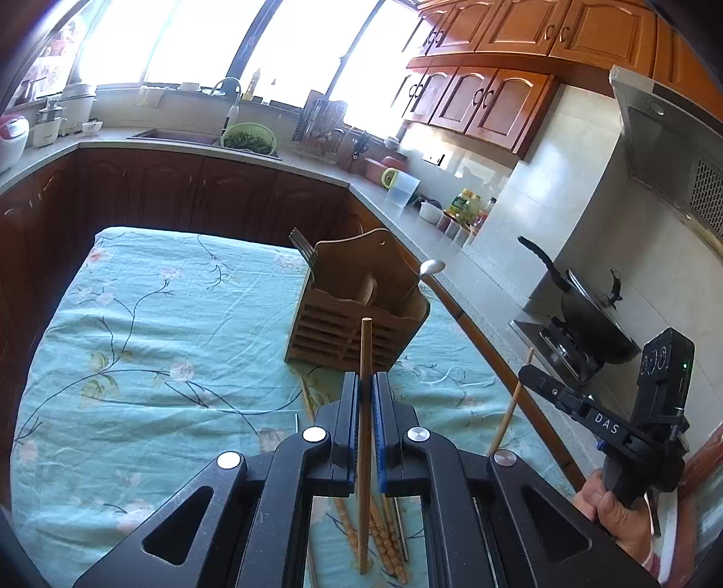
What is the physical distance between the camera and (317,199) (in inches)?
55.94

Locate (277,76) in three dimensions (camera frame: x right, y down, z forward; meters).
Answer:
(-0.615, -1.670, 1.422)

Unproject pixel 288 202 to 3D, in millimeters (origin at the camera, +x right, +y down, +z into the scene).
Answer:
(-396, -566, 1372)

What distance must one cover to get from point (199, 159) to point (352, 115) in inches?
53.43

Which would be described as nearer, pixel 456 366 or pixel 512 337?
pixel 456 366

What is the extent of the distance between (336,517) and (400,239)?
86.7cm

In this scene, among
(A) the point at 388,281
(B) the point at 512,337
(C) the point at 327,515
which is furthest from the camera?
(B) the point at 512,337

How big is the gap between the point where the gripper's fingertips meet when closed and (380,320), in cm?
22.7

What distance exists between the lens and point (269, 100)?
4.930ft

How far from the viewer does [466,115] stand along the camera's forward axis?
3.694ft

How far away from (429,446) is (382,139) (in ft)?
7.652

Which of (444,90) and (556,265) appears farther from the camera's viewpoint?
(444,90)

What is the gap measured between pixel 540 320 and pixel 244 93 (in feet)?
6.934

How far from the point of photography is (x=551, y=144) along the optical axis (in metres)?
0.783

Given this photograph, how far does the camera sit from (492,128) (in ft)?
3.258

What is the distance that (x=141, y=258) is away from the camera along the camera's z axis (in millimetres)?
396

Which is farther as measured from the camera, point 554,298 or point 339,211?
point 339,211

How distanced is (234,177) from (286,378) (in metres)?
1.217

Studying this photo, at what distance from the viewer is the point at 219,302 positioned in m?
0.411

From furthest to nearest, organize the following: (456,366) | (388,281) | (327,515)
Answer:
(456,366), (388,281), (327,515)

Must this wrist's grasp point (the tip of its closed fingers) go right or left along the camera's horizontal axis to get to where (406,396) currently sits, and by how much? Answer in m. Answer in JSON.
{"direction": "right", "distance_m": 0.068}

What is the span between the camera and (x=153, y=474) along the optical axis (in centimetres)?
18.2

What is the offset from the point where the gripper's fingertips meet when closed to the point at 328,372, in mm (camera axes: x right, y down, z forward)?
(-51, 55, 272)

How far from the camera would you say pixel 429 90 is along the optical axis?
138.2 centimetres

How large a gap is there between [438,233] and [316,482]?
1.322 meters

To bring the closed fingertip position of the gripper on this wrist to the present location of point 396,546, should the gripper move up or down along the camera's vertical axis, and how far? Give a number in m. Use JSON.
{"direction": "down", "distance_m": 0.226}

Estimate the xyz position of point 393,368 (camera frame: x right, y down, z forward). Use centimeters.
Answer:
(5.1, 9.8, 46.8)
